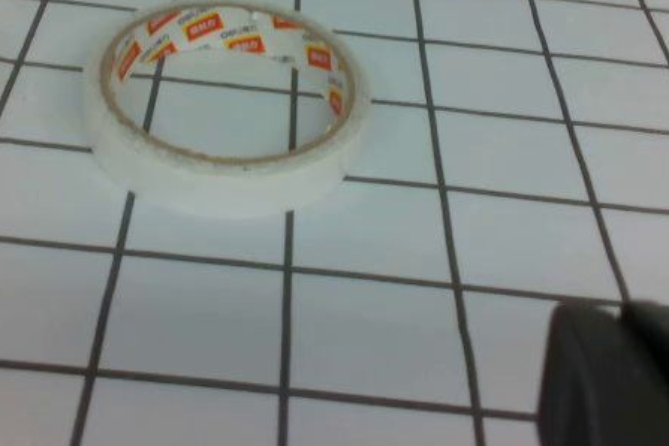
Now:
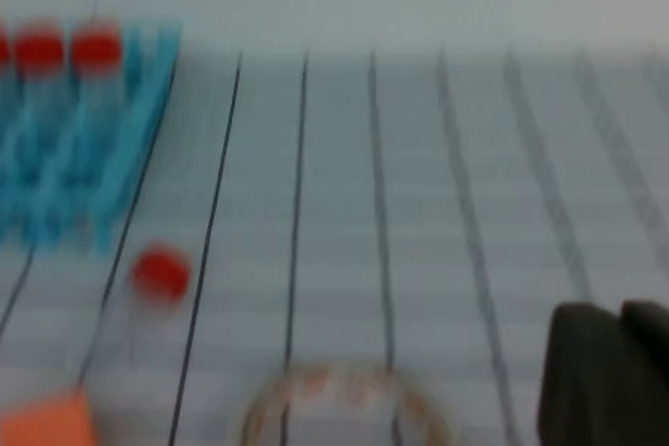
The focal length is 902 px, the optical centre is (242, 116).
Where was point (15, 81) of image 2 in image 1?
out of view
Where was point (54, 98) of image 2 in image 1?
out of view
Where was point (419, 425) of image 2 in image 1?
[324, 75]
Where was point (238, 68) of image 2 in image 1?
out of view
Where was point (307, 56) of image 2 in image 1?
out of view
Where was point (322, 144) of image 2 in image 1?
out of view
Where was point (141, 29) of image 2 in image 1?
out of view
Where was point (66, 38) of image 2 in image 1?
out of view
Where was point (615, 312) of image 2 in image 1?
on the gripper
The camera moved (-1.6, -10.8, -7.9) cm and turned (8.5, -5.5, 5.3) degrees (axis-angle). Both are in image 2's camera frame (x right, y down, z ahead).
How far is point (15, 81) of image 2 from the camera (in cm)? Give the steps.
In image 1: out of view, so can't triangulate
Depth ≈ 56.3 cm
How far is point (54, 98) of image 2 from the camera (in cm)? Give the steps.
In image 1: out of view, so can't triangulate
Depth ≈ 55.7 cm
